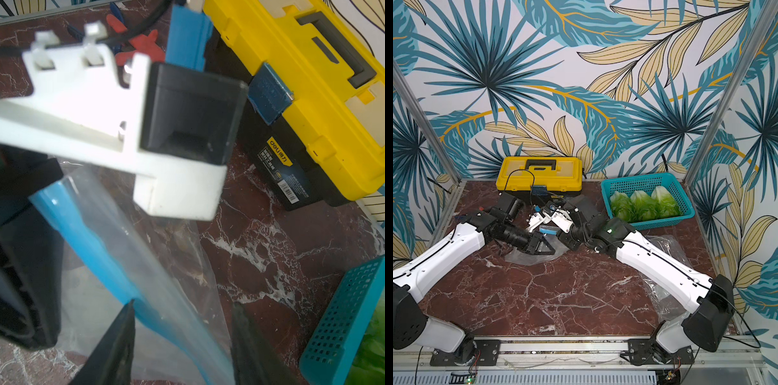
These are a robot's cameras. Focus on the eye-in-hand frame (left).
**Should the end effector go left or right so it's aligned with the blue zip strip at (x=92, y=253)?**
left

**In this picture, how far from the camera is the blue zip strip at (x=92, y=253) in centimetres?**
8.2 centimetres

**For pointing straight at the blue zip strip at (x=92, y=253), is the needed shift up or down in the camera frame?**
up

